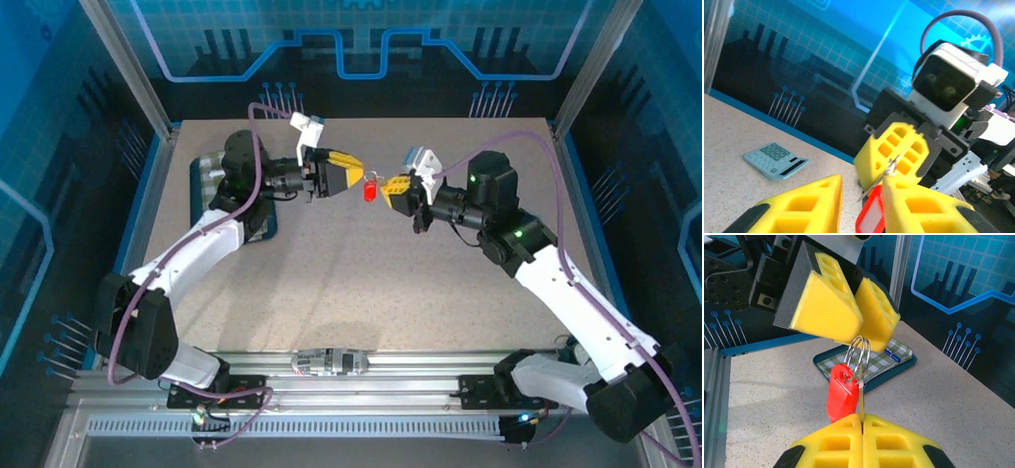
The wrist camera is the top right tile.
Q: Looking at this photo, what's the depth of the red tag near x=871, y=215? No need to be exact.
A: Estimated at 4 in.
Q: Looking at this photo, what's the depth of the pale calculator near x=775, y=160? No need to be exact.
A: Estimated at 21 in.
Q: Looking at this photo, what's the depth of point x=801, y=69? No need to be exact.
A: Estimated at 27 in.
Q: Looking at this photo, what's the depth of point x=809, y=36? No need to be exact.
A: Estimated at 25 in.
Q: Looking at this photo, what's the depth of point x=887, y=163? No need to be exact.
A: Estimated at 5 in.
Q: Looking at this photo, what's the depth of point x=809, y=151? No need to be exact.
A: Estimated at 27 in.
